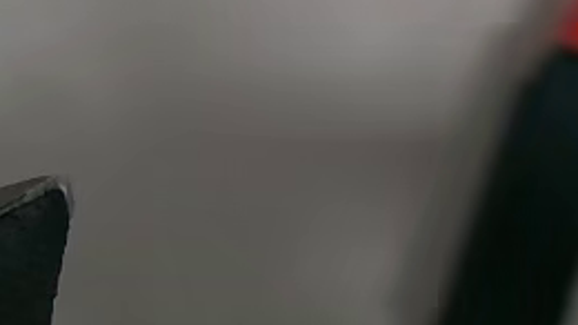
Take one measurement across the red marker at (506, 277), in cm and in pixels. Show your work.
Actual span ~ 1.5 cm
Endpoints: (456, 262), (570, 298)
Span in pixels = sqrt((570 - 456)**2 + (298 - 262)**2) = 120 px
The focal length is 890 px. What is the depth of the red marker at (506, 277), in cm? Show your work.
Depth = focal length * actual span / span in pixels = 890 * 1.5 / 120 = 11.1 cm
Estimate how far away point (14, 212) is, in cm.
8.6
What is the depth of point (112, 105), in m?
0.118
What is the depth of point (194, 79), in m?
0.120
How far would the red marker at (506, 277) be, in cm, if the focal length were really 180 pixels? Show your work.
Depth = focal length * actual span / span in pixels = 180 * 1.5 / 120 = 2.2 cm
